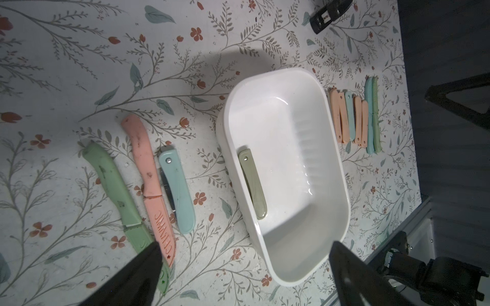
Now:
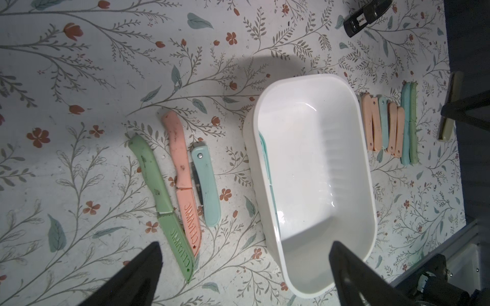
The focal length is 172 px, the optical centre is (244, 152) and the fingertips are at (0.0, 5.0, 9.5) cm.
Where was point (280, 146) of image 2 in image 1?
[255, 142]
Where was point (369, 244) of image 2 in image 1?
[344, 228]
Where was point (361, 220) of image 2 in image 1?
[337, 205]
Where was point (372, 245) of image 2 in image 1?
[346, 230]
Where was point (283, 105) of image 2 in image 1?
[254, 102]
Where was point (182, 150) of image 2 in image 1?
[147, 156]
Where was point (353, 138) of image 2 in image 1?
[323, 131]
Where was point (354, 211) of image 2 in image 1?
[330, 196]
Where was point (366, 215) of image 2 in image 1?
[341, 199]
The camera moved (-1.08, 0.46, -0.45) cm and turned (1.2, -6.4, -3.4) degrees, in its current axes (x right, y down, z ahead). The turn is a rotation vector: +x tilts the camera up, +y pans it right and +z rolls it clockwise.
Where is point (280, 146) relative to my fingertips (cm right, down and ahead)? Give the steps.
Same point in image 1: (255, 142)
Lens distortion: small
With the camera's turn undone = (255, 142) rotated by (-1.2, 6.4, 3.4) degrees = (275, 147)
Parallax in x = 275 - 280 = -5 px, too small to triangulate
Estimated depth ≈ 25.8 cm
Right of the camera = (x - centre x) × depth / focal length = (280 - 244) × 25.8 / 172 = 5.4 cm
Down from the camera = (y - centre y) × depth / focal length = (146 - 152) × 25.8 / 172 = -0.9 cm
Offset = (right, down, depth) - fingertips = (5.4, -0.9, 25.8) - (0.0, 5.0, 9.5) = (5.4, -5.9, 16.3) cm
Is that point where the fingertips would close? no
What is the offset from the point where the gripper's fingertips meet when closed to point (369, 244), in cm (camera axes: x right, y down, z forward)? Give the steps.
Same point in image 1: (344, 228)
Lens distortion: small
With the camera's turn undone = (344, 228) rotated by (-1.2, 6.4, 3.4) degrees = (367, 245)
Parallax in x = 367 - 369 = -2 px, too small to triangulate
Estimated depth ≈ 24.1 cm
Right of the camera ≈ 17.6 cm
Down from the camera ≈ 12.1 cm
Offset = (right, down, depth) - fingertips = (17.6, 12.1, 24.1) - (0.0, 5.0, 9.5) = (17.6, 7.1, 14.6) cm
Is that point where the fingertips would close? no
